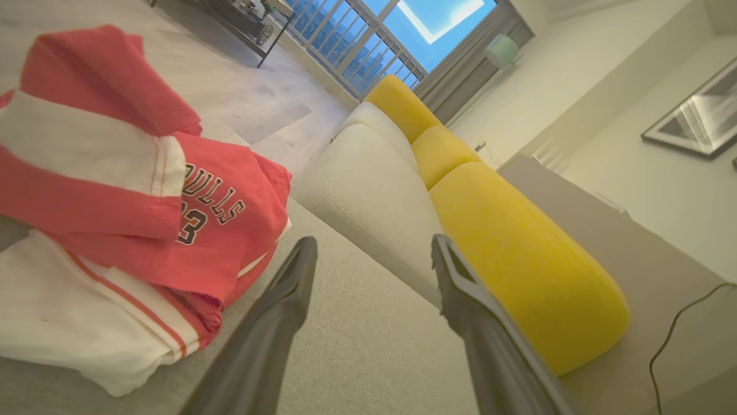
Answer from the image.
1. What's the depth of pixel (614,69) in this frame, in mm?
Somewhere near 1605 millimetres.
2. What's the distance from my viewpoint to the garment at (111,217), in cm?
It's about 16.8 centimetres away.
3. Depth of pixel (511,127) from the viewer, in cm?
It's 208.7 centimetres away.
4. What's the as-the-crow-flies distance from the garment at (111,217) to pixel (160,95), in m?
It's about 0.079 metres.
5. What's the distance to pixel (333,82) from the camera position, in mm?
Somewhere near 3272 millimetres.
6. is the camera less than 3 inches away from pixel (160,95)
no
